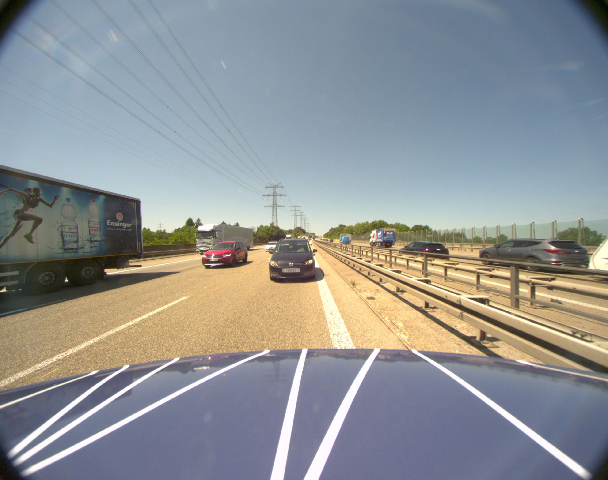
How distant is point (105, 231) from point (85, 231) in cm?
84

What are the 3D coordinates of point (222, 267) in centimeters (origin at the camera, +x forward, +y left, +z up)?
(1392, 538, -166)

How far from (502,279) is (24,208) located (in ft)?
44.6

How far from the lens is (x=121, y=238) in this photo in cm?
989

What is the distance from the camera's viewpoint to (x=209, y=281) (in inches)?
368

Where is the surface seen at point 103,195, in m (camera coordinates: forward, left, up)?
(9.14, 8.62, 2.00)

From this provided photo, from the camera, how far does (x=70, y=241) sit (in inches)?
305

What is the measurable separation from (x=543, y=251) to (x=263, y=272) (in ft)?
45.2

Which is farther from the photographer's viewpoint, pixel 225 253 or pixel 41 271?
pixel 225 253

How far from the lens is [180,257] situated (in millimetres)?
24854

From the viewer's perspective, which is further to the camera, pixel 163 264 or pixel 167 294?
pixel 163 264

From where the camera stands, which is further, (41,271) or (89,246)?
(89,246)

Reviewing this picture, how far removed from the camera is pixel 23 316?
207 inches

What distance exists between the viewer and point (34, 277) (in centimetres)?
674

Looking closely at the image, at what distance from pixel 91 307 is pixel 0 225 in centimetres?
352

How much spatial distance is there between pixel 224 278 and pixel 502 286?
380 inches

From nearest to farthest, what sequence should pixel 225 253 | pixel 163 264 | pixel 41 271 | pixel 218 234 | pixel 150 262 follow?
pixel 41 271 → pixel 225 253 → pixel 163 264 → pixel 150 262 → pixel 218 234

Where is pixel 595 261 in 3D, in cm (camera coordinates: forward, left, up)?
(830, -1129, -73)

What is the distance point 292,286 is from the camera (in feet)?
25.5

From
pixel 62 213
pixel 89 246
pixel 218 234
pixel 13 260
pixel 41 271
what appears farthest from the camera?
pixel 218 234

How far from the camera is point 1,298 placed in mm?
7310

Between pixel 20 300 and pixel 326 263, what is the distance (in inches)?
526

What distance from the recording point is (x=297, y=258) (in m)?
7.93
